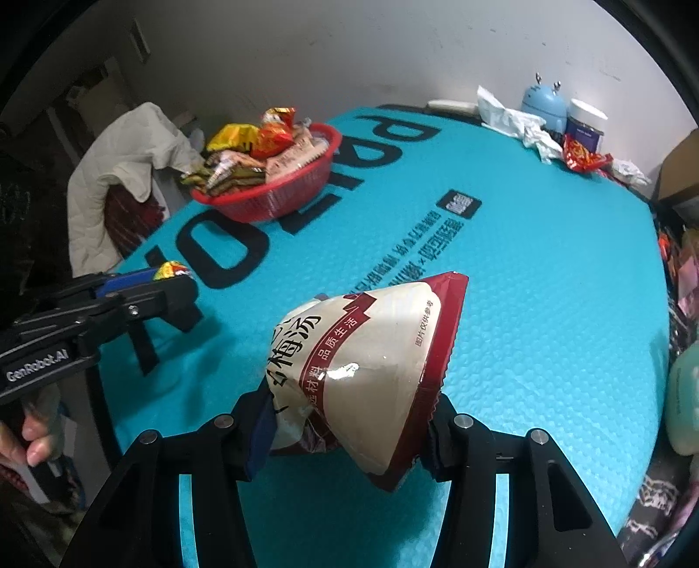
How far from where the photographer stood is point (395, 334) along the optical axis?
0.289 feet

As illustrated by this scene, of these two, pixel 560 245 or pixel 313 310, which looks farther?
pixel 560 245

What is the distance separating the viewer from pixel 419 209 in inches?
9.49

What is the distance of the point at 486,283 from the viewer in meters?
0.18

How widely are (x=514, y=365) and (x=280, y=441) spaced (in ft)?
0.47

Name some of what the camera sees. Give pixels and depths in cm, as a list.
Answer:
- white-and-red pouch (371, 362): 8.4 cm

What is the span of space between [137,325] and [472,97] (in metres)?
0.65

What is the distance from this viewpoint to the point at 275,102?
28.79 inches

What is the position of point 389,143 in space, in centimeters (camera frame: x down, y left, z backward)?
(-22.2, -6.5, -33.6)

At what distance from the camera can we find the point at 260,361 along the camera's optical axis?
182 mm

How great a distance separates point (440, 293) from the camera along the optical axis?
96mm

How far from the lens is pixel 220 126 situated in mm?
945

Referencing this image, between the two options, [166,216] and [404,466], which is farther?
[166,216]

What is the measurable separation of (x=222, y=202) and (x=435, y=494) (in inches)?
10.84

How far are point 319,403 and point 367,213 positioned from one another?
0.683ft

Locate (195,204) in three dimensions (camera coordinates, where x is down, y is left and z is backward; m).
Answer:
(-0.139, 0.220, -0.336)

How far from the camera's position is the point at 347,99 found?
1.870ft

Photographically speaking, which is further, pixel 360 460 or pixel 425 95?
pixel 425 95
